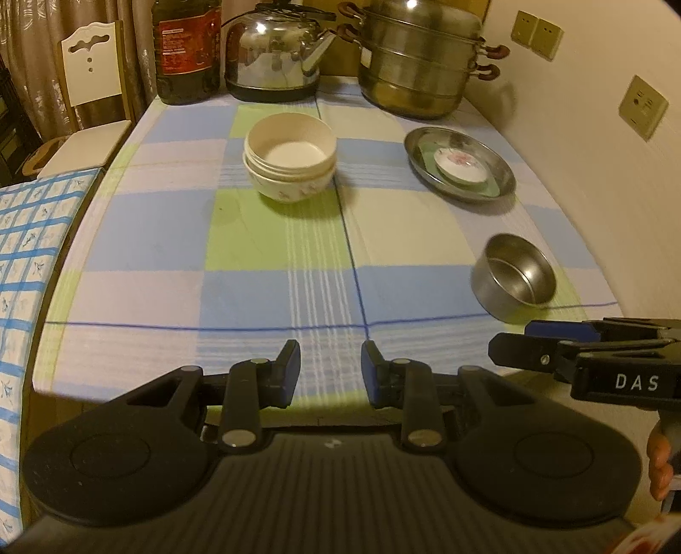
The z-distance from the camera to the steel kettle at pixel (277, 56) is 54.7 centimetres.
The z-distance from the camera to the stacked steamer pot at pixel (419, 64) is 53.1 centimetres.
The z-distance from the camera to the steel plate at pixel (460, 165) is 53.7 centimetres.
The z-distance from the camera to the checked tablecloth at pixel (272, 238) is 39.4 centimetres.
